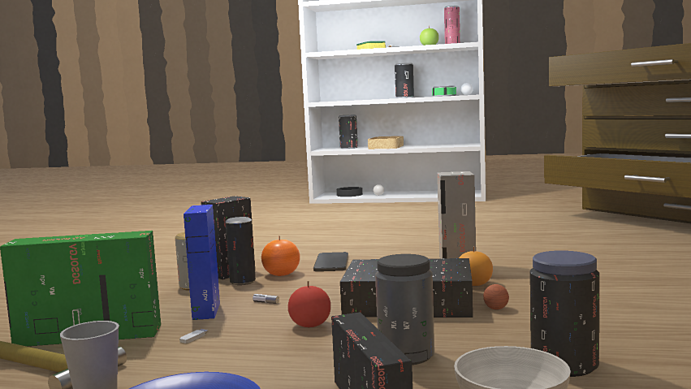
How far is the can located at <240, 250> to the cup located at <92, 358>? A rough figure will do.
About 0.5 m, straight-line.

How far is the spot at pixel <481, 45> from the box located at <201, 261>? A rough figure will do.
Around 1.4 m.

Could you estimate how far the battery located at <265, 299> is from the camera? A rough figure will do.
It's roughly 1.2 m from the lens.

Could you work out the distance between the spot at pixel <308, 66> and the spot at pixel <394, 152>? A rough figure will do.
~0.4 m

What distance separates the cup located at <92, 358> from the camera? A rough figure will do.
That's 0.8 m.

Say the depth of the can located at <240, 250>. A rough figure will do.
About 1.4 m.

